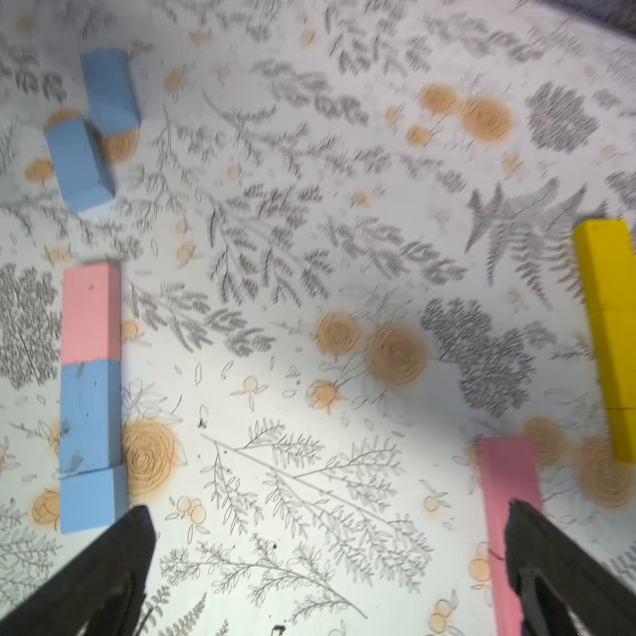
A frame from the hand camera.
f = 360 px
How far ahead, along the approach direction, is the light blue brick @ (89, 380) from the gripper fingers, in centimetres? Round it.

12 centimetres

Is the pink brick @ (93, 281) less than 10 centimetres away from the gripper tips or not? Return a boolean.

False

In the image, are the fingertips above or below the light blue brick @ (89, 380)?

Below

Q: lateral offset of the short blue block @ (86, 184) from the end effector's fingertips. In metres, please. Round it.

Left by 0.17 metres

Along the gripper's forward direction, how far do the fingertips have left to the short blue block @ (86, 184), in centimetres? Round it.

20 centimetres

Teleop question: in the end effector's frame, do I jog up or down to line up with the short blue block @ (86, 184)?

Up

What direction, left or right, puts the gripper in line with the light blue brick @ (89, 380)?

Left

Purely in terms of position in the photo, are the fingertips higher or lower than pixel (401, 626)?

Higher

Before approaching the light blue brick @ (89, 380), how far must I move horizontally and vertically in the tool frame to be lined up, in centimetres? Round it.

Left by 15 centimetres / down by 4 centimetres

